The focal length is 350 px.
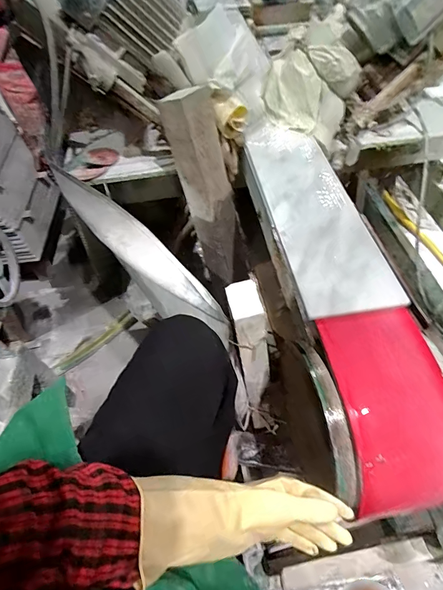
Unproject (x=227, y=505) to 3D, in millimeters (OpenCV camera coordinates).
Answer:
(7, 234, 391)

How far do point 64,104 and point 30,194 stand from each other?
512 mm

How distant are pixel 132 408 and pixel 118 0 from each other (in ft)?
2.197

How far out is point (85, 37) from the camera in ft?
2.119

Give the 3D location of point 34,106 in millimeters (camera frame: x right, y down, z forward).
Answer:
(-601, -605, 1127)

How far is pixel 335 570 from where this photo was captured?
0.675 m

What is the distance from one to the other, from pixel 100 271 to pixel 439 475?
47.76 inches

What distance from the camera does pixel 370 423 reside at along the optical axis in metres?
0.444

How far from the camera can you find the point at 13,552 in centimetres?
25.3

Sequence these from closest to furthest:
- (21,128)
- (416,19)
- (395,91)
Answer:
(416,19), (395,91), (21,128)

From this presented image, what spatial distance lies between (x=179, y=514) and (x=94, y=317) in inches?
42.14

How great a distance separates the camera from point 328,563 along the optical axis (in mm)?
679

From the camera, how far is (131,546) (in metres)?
0.324

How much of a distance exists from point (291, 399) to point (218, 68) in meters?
0.678

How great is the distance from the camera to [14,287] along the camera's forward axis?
0.917 m

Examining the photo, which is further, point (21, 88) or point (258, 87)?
point (21, 88)

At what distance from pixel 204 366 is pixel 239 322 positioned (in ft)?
0.312

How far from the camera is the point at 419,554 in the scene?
26.71 inches

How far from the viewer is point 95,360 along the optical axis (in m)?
1.274

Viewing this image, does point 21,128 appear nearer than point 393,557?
No

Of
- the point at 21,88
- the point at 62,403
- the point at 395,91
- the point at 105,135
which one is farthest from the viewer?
the point at 21,88

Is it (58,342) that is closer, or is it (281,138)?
(281,138)

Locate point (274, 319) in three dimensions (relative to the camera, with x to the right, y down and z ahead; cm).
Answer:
(12.2, 5.6, 80.3)
